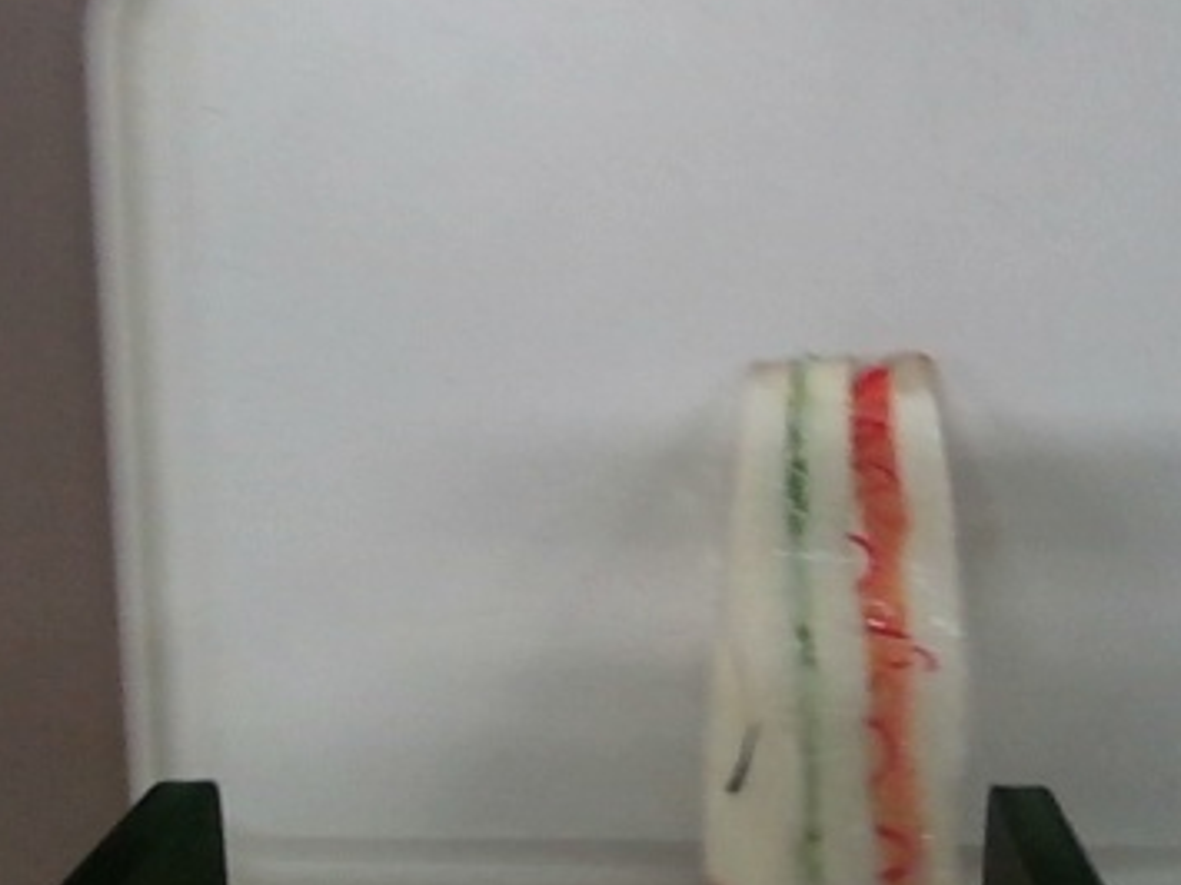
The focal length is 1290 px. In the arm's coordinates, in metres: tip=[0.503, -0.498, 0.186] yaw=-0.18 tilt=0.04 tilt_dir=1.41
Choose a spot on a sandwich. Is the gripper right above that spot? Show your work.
Sandwich: pixel (843, 673)
Where the gripper would land: (662, 498)
Gap right in the image ~ 0.040 m
Gap up in the image ~ -0.022 m
Image right, in the arm's axes = (cos(yaw), sin(yaw)) = (cos(-0.18), sin(-0.18)) = (0.984, -0.179)
Image up, in the arm's axes = (-sin(yaw), cos(yaw)) = (0.179, 0.984)
Move = gap right * image right + gap up * image up = 0.040 * (0.984, -0.179) + (-0.022) * (0.179, 0.984) = (0.035, -0.029) m
New position = tip + move = (0.503, -0.498) + (0.035, -0.029) = (0.538, -0.527) m
Distance to move = sqrt(0.035**2 + (-0.029)**2) = 0.045 m
Lined up (within 0.02 m)? 0.045 >= 0.02, so no
